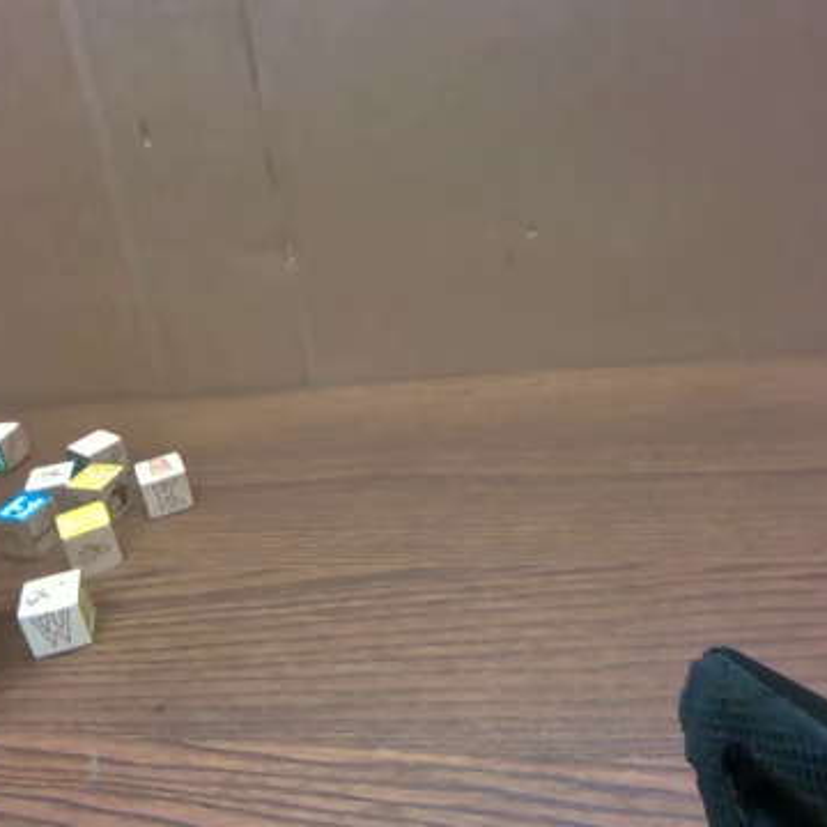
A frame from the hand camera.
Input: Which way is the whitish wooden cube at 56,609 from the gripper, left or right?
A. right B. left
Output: B
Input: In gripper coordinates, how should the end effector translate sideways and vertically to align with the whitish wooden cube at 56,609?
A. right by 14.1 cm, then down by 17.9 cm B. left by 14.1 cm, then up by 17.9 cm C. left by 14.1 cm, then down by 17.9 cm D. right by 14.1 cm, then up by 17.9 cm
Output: C
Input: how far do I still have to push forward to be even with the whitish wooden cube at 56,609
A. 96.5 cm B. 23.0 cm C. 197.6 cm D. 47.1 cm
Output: B
